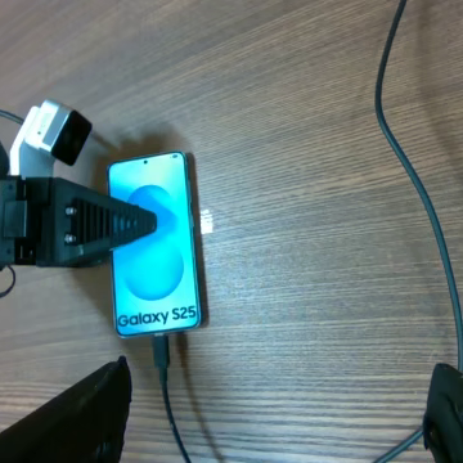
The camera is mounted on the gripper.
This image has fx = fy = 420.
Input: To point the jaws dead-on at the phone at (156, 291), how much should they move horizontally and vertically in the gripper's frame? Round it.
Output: Left: 10cm and down: 11cm
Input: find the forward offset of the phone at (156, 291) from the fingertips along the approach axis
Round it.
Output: 20cm
